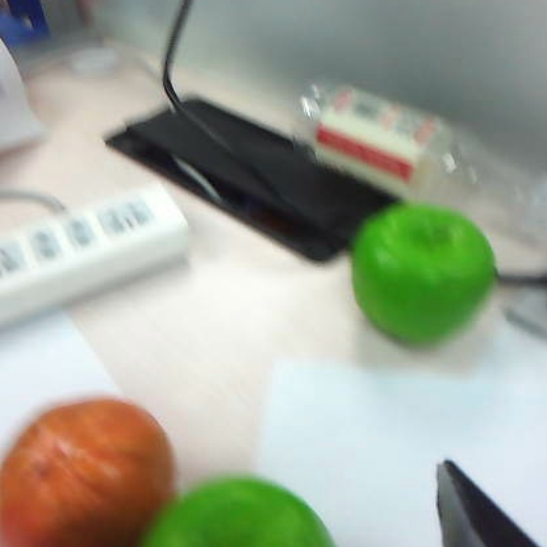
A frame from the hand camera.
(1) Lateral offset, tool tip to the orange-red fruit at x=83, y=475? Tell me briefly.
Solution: 2.4 inches left, more or less.
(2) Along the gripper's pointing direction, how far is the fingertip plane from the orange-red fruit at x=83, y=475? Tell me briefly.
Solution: Estimated 3.4 inches.
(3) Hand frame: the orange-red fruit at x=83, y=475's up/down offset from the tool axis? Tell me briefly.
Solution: The orange-red fruit at x=83, y=475 is 4.7 inches down.
